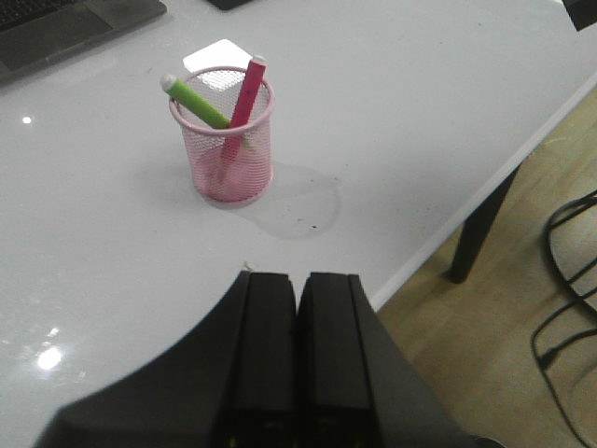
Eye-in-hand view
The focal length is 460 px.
(1) Pick the nearer of point column 365, row 378 and point column 442, row 48.
Solution: Point column 365, row 378.
(2) Work out how far point column 399, row 243 is from the camera's viewpoint. A rough figure will do. Don't use digits.
Solution: Forty-two centimetres.
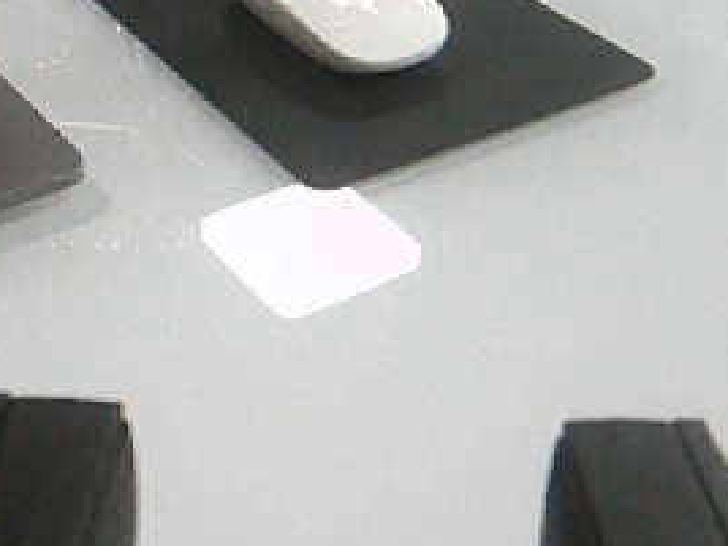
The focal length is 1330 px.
(3) Pick the nearer of point column 4, row 460 and point column 514, row 107.
Solution: Point column 4, row 460.
(4) Work out how far point column 569, row 207 is from the camera's viewpoint. A rough figure will do. Don't use digits.
Solution: Forty-five centimetres.
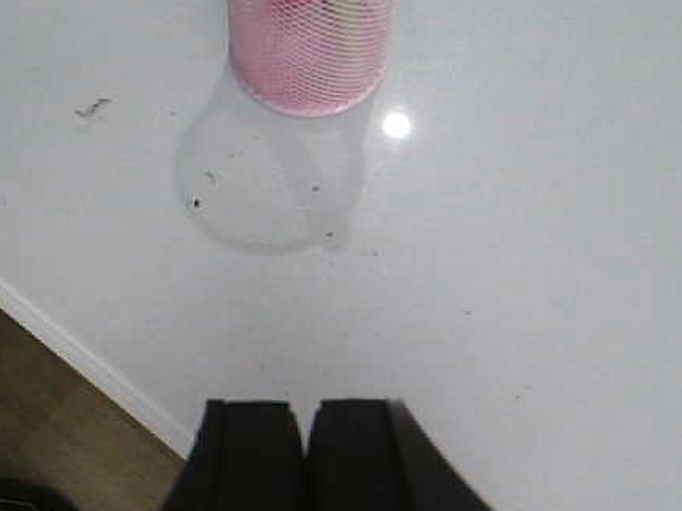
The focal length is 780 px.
(5) Pick the nearer of point column 49, row 499 and point column 108, row 160.
Solution: Point column 108, row 160.
(6) Work out how far point column 606, row 203 is from the camera's viewpoint. A rough figure will do. Don't use digits.
Solution: Thirty-eight centimetres.
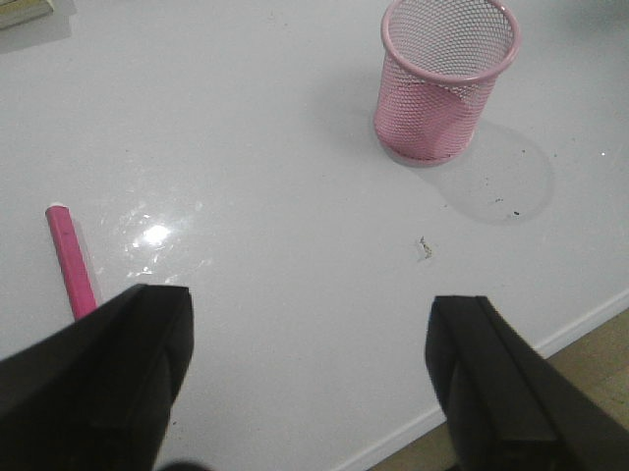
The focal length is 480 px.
(7) Pick the nearer of point column 445, row 29 and point column 125, row 339.
Solution: Point column 125, row 339.
(8) Work out how far point column 283, row 445 is from the camera's viewpoint. A rough figure will do. Don't use digits.
Solution: Twenty-nine centimetres.
